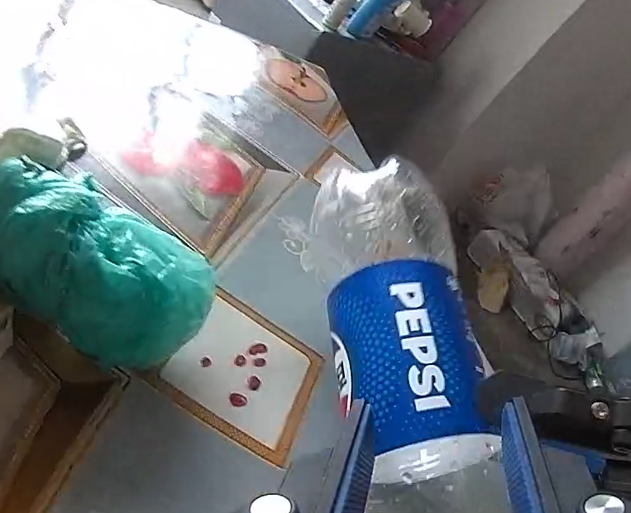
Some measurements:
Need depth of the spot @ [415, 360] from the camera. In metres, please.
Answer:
0.14 meters
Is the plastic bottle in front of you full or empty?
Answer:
The plastic bottle looks empty.
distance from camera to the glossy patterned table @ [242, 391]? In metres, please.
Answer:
0.21 meters
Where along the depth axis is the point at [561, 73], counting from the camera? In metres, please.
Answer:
1.32 meters
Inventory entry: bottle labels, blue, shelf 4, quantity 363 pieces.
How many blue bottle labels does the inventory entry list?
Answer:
The entry lists 363 pieces.
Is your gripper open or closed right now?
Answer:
Open, around the bottle
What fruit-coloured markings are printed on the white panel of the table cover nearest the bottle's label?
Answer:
Small dark red spots
